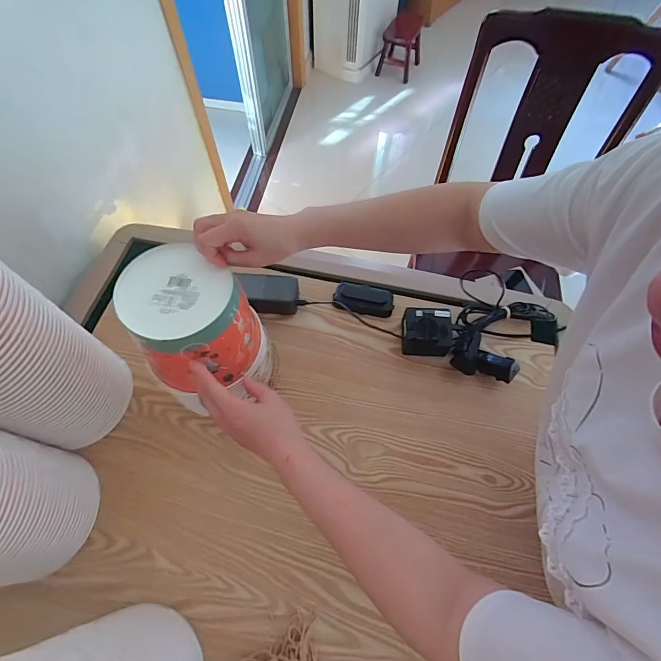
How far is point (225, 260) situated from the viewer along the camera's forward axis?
1.459ft

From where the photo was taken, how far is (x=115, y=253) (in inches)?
30.59

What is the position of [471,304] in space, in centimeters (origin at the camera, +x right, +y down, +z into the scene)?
(25.9, -4.8, 70.1)

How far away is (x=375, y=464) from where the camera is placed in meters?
0.575

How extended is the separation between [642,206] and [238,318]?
384 mm

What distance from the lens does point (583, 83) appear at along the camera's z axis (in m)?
0.891

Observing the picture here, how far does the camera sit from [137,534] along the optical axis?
51.9 cm

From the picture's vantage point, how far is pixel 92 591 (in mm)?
488

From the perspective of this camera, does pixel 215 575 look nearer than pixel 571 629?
No

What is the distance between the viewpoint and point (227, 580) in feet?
1.645

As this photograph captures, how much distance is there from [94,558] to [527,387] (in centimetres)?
69.1

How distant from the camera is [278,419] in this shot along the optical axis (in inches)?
15.76

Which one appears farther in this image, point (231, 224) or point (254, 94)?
point (254, 94)

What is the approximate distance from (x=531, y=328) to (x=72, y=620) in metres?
0.799

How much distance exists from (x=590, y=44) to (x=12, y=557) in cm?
133.4

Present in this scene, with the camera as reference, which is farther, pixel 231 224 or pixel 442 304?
pixel 442 304

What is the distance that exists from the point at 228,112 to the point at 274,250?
6.706 ft

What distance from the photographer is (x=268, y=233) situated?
42.7 cm

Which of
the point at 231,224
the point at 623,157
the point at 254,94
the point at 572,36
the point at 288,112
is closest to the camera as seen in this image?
the point at 623,157

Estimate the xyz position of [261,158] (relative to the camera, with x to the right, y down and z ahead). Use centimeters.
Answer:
(-35.4, -88.7, 196.4)

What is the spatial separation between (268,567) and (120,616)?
0.577ft

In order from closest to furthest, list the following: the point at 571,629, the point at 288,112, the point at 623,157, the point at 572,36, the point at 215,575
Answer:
the point at 571,629
the point at 623,157
the point at 215,575
the point at 572,36
the point at 288,112

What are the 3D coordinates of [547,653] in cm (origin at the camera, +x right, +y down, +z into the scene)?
(13.3, 19.8, 23.3)
